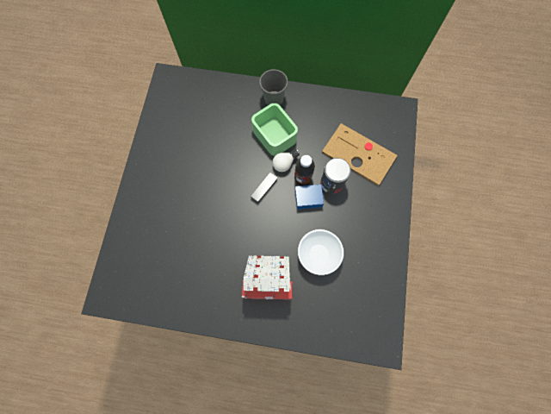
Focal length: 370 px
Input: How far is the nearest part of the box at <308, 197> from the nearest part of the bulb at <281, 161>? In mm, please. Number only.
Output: 61
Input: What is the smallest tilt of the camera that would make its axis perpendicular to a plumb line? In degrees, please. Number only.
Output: 74
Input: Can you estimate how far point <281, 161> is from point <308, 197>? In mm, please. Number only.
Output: 136
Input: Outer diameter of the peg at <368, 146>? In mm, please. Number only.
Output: 25
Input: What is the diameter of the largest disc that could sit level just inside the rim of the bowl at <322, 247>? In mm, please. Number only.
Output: 118
